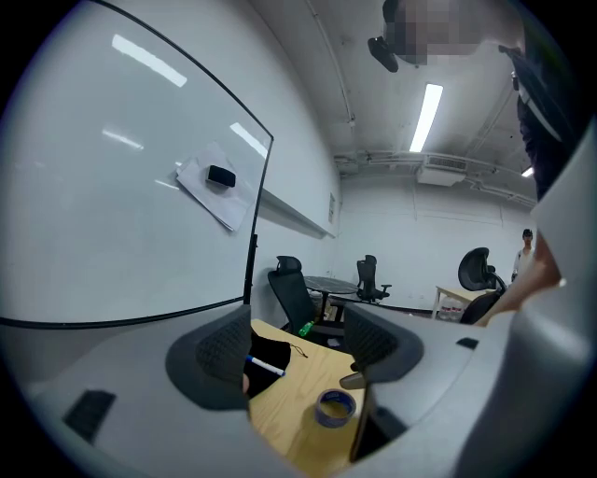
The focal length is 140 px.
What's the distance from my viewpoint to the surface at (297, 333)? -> approximately 0.95m
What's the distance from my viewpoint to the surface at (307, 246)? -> approximately 1.98m
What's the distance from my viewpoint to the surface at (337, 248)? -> approximately 3.02m
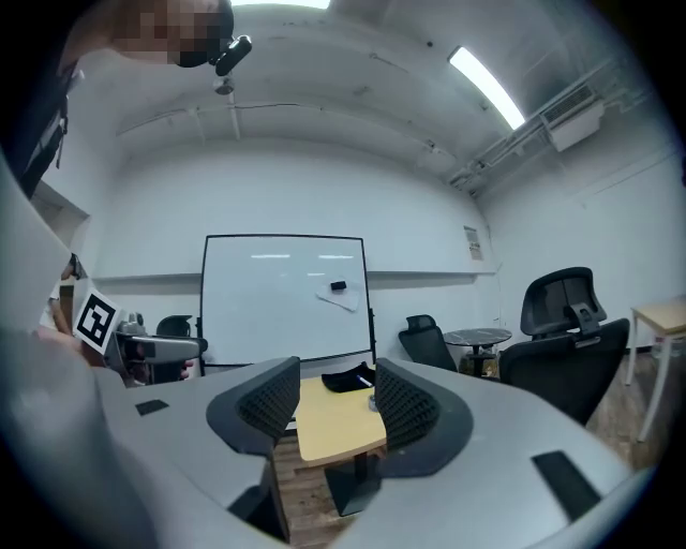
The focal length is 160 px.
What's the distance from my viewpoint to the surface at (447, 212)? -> approximately 1.94m
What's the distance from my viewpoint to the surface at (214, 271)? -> approximately 0.88m
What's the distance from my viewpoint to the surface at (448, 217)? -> approximately 1.93m
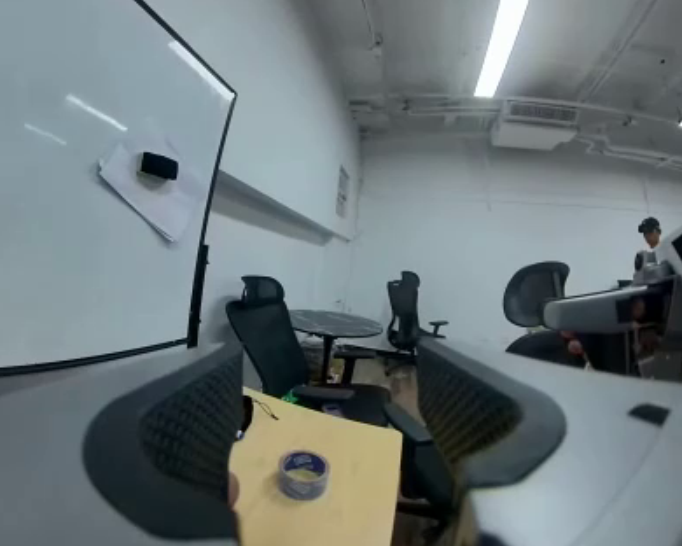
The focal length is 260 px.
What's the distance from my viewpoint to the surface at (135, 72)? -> approximately 0.40m
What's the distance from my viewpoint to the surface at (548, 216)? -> approximately 2.76m
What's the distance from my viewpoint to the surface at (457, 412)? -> approximately 0.07m
